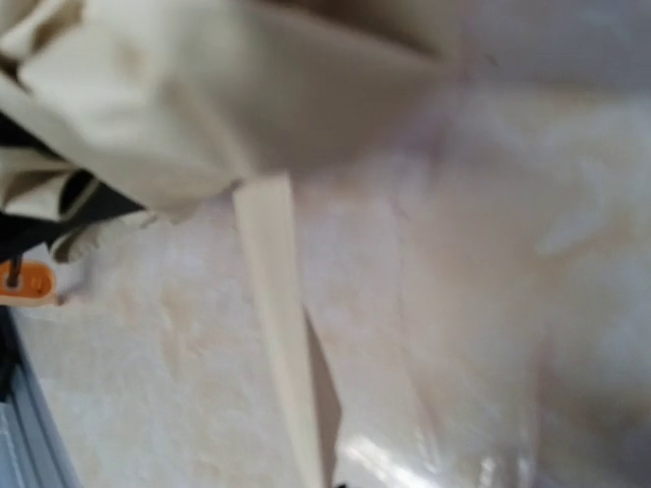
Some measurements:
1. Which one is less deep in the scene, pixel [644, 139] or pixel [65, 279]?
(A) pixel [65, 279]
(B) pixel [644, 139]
(B) pixel [644, 139]
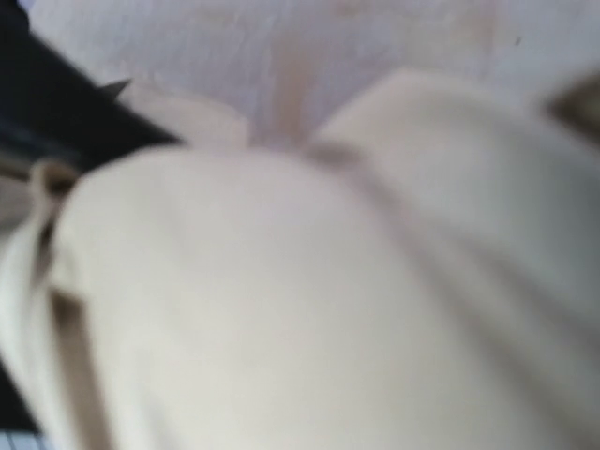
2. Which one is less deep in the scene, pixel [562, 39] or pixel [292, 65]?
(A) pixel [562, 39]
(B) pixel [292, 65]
(A) pixel [562, 39]
